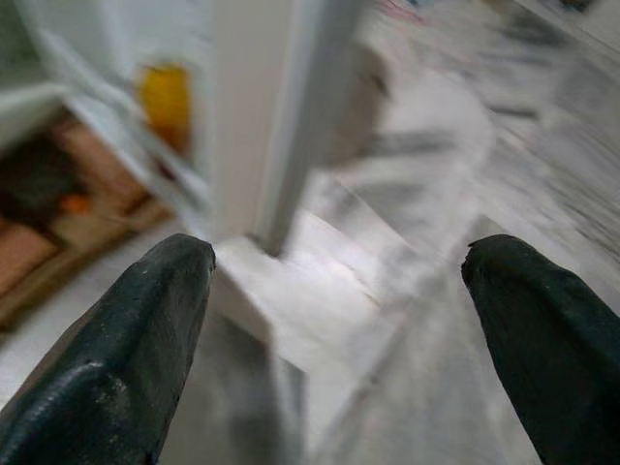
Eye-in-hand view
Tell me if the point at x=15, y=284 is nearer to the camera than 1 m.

yes

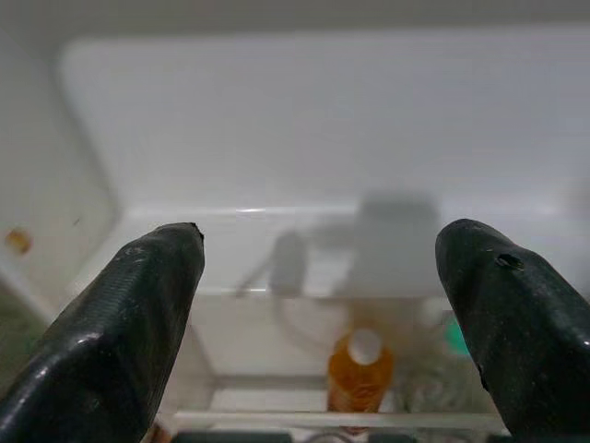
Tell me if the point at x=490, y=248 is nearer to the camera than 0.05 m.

no

